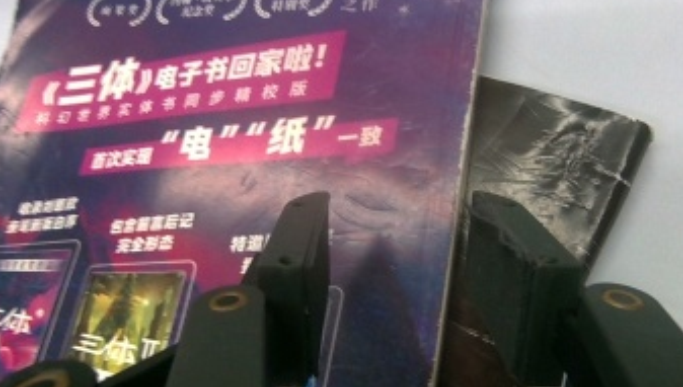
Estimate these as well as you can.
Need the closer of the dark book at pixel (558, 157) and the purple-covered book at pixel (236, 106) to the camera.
The closer one is the dark book.

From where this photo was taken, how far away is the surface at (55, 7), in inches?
About 7.2 in.

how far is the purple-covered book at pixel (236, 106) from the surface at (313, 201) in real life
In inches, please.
Best guess: 2.2 in.

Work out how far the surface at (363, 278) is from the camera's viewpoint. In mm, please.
Roughly 113 mm.

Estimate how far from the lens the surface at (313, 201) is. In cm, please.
Roughly 10.4 cm from the viewpoint.

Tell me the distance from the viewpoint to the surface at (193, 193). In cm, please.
Somewhere near 13.9 cm.

